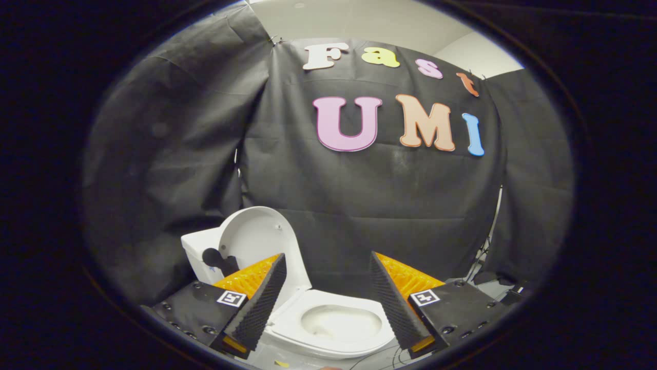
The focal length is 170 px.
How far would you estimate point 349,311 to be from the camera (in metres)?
0.391

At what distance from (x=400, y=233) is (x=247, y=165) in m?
0.795

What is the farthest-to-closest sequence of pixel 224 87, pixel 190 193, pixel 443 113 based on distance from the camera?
pixel 443 113
pixel 224 87
pixel 190 193

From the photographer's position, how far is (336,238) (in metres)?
0.727

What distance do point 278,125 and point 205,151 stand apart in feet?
1.203

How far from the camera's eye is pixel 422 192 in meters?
0.693

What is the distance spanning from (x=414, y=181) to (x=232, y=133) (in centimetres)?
85.0

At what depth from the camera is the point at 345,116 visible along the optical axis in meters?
0.682

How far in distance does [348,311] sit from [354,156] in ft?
2.184

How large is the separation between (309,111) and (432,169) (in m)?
0.655

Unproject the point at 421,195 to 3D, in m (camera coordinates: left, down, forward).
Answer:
(-0.407, 0.020, 0.694)

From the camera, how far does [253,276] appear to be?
9.6 cm

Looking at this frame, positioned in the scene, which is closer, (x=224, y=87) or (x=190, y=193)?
(x=190, y=193)

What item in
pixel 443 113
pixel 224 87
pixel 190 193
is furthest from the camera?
pixel 443 113

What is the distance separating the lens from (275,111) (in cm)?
70.0

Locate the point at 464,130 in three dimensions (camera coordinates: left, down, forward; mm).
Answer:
(-729, -390, 656)

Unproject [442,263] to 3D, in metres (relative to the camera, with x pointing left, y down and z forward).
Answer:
(-0.620, 0.464, 0.721)

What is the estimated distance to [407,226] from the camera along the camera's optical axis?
2.315 ft

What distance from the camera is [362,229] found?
717 mm

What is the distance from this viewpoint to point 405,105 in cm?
64.9

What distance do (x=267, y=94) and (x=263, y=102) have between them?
0.060m

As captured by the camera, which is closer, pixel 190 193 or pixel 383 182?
pixel 190 193
